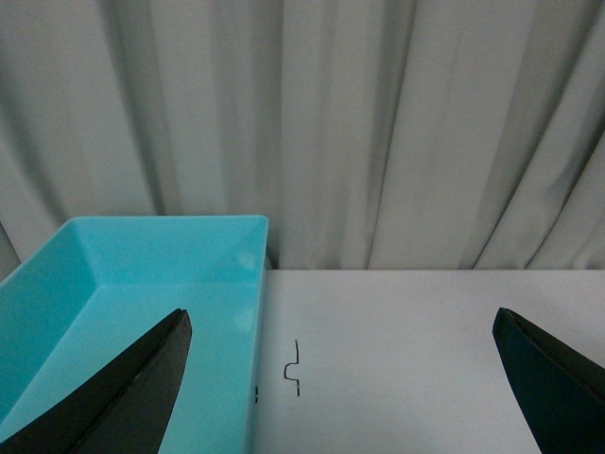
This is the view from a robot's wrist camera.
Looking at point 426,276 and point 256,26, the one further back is point 426,276.
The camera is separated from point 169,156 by 17.7 inches.
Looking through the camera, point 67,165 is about 17.6 inches away.
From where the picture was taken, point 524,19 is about 13.9 inches away.
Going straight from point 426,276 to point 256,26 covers 14.9 inches.
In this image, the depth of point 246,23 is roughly 14.5 inches.
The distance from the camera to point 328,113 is 16.0 inches.
